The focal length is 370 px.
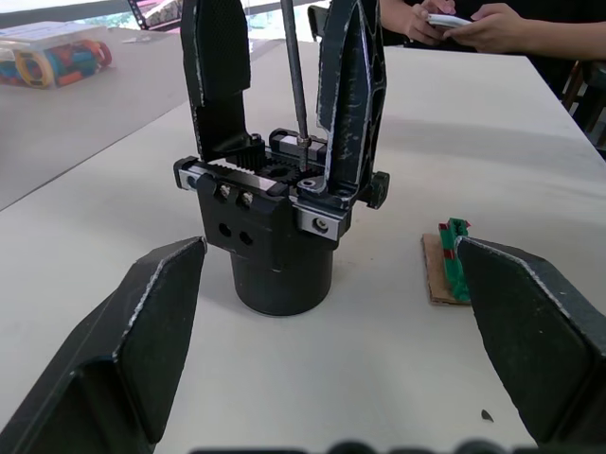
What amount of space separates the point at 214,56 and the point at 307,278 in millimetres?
91

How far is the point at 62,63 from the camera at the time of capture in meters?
0.426

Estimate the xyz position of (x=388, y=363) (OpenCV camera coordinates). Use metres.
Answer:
(0.035, 0.055, 0.147)

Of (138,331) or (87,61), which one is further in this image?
(87,61)

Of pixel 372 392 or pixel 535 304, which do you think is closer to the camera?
pixel 535 304

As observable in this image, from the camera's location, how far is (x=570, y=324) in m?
0.061

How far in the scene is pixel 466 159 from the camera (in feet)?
0.950

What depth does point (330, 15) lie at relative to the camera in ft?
0.329

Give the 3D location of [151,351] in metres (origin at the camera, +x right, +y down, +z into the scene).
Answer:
(-0.027, 0.023, 0.067)

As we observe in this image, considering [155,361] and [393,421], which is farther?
[393,421]

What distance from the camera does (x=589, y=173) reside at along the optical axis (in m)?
0.269

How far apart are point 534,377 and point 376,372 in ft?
0.267

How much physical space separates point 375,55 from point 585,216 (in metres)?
0.198

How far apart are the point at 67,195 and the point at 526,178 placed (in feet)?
1.060

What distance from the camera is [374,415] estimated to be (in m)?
0.130

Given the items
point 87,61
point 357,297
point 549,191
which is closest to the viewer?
point 357,297

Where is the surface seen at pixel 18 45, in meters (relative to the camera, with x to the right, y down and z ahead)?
(-0.306, -0.193, 0.404)

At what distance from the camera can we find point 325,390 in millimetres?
139

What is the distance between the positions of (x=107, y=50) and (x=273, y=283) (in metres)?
0.487

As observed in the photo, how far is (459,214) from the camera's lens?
0.752 ft

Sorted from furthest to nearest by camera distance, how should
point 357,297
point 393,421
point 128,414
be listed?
point 357,297
point 393,421
point 128,414

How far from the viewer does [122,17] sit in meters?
0.865

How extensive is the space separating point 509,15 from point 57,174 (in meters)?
0.780
